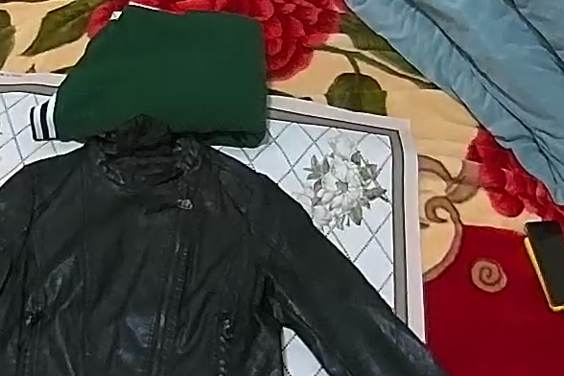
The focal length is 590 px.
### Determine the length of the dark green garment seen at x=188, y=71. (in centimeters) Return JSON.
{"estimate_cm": 31}

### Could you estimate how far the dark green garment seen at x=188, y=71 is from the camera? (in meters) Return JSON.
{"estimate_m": 0.88}

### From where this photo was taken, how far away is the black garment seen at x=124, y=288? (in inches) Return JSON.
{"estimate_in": 30}

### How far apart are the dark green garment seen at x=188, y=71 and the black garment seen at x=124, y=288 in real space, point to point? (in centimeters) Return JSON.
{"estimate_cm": 35}

